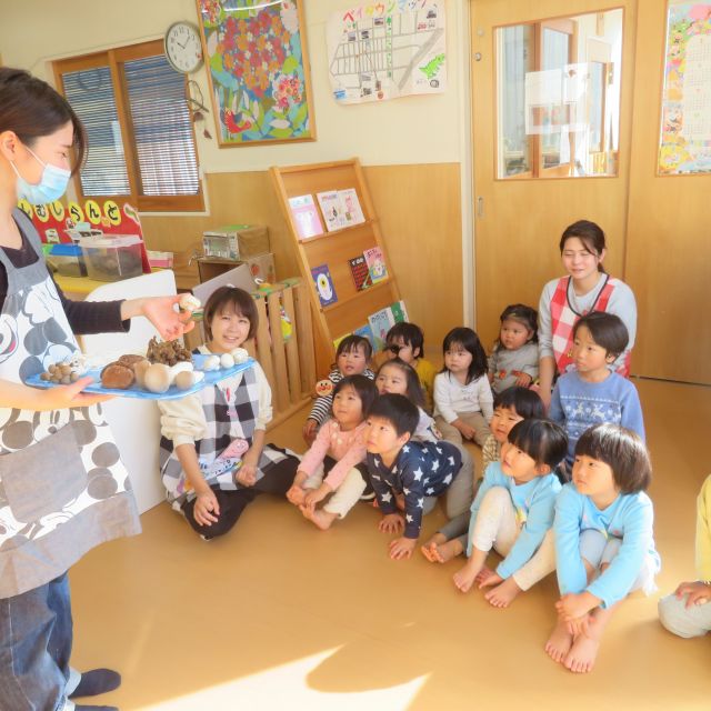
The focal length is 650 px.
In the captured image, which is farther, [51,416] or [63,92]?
[63,92]

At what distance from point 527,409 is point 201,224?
10.2ft

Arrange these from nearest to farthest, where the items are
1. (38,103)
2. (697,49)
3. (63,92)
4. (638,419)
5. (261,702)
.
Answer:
(38,103) < (261,702) < (638,419) < (697,49) < (63,92)

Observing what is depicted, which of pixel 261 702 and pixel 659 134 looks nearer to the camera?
pixel 261 702

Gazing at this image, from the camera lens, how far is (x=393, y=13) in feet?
10.8

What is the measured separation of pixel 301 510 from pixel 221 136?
2775mm

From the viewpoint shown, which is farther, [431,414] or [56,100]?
[431,414]

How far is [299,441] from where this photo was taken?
2.88m

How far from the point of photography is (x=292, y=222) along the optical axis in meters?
3.21

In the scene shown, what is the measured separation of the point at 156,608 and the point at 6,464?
2.90 ft

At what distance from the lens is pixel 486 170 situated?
342 cm

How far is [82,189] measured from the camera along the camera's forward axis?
5188 mm

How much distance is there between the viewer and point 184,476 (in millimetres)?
2293

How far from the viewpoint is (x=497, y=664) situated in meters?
1.58

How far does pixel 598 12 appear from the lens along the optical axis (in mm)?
2934

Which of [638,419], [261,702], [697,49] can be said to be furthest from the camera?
[697,49]

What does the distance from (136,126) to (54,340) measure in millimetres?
3885

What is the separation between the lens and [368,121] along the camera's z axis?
3.62 metres

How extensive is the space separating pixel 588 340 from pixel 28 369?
1.63m

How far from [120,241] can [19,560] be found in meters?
1.47

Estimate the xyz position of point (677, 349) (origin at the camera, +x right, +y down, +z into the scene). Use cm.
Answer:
(157, -3, 319)

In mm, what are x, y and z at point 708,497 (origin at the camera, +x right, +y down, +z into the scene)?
(829, 333, 1530)

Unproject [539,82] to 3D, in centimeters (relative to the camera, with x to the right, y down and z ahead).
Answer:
(89, -132, 315)
